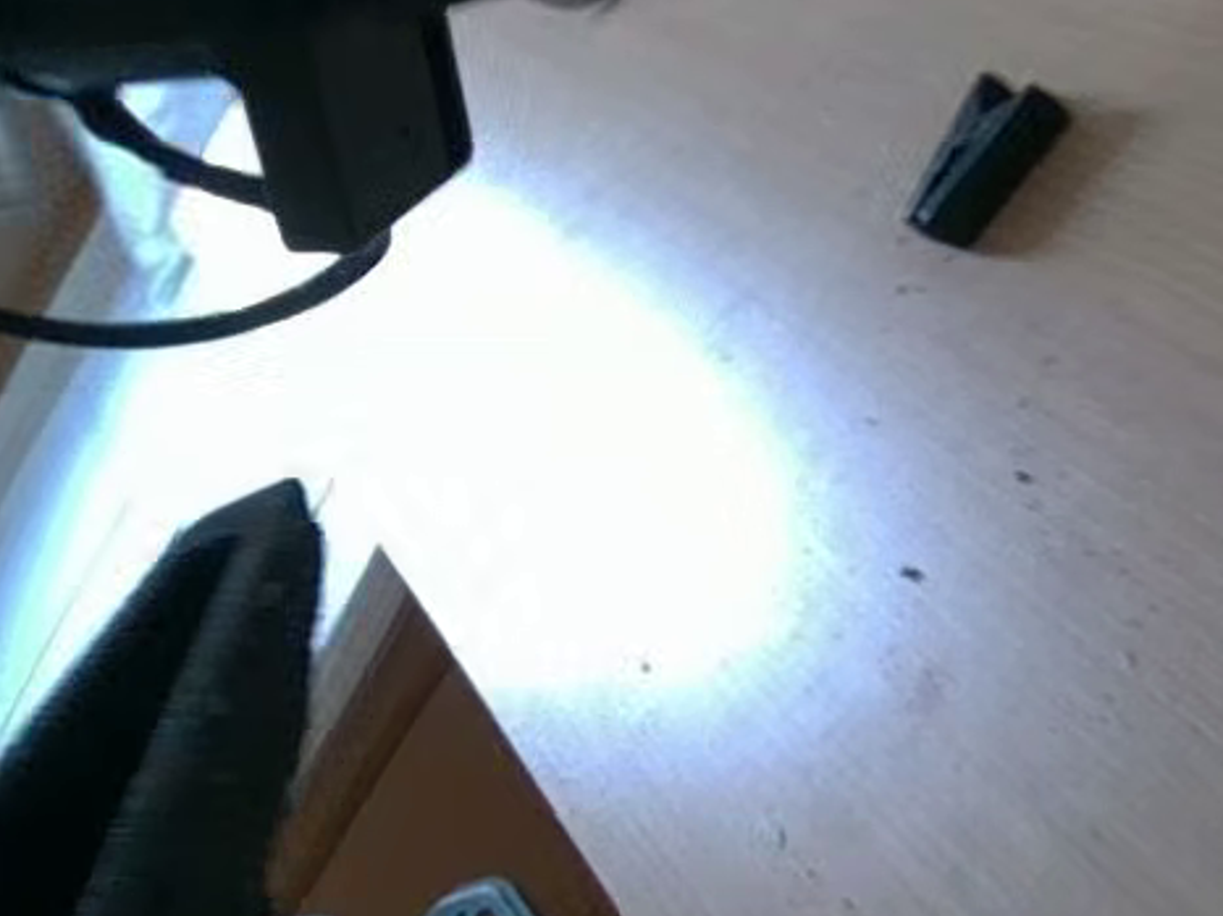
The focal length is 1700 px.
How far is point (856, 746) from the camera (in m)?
0.508
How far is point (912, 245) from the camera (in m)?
0.567
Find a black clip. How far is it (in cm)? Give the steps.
Pixel: (1011, 119)
Edge pixels: (932, 238), (1034, 85)
Size in pixels = √((1034 − 932)² + (238 − 85)²) = 184 px
Actual size ≈ 5.6 cm
Depth = focal length × actual size / size in pixels = 1700 × 5.6 / 184 = 51.7 cm
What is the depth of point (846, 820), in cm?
49.9
